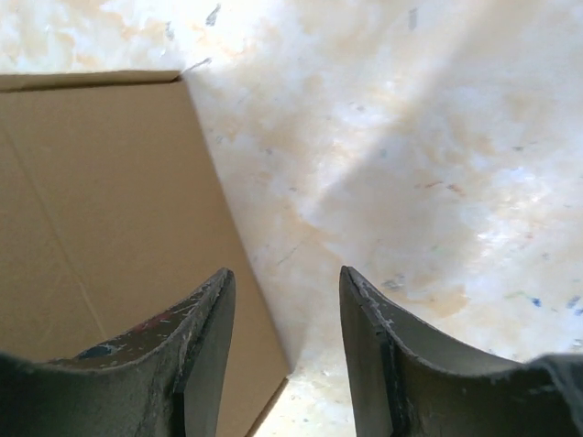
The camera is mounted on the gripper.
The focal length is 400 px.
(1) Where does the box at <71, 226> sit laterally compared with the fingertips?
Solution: Lining my fingers up with the box at <71, 226> takes a sideways move of 7.2 cm left.
